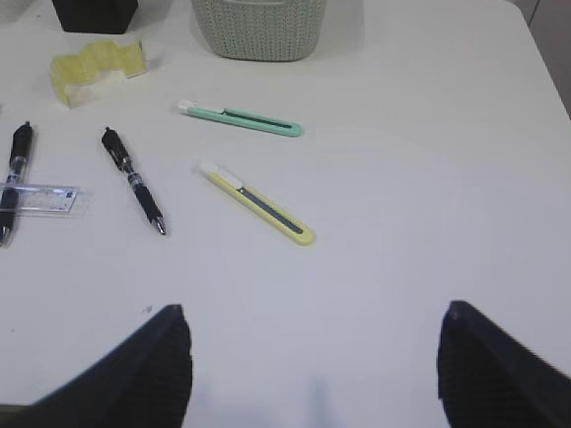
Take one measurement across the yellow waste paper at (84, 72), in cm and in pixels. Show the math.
Actual size ≈ 9.4 cm
Edges: (53, 85), (141, 51)
Size in the image = sqrt((141 - 53)^2 + (85 - 51)^2) = 94 px
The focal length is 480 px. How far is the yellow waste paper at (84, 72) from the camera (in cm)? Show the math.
Distance = focal length * actual size / size in the image = 480 * 9.4 / 94 = 48.0 cm
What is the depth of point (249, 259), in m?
0.391
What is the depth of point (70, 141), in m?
0.468
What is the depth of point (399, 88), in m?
0.541
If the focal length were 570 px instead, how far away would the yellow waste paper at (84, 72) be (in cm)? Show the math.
Distance = focal length * actual size / size in the image = 570 * 9.4 / 94 = 57.0 cm
